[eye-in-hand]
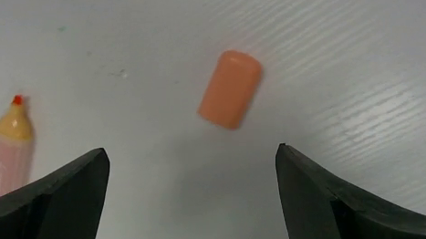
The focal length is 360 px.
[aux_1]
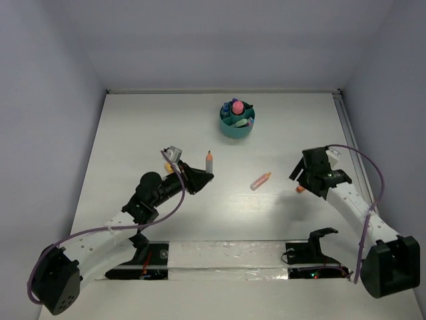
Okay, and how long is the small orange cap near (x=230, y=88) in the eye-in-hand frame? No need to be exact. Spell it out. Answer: four centimetres
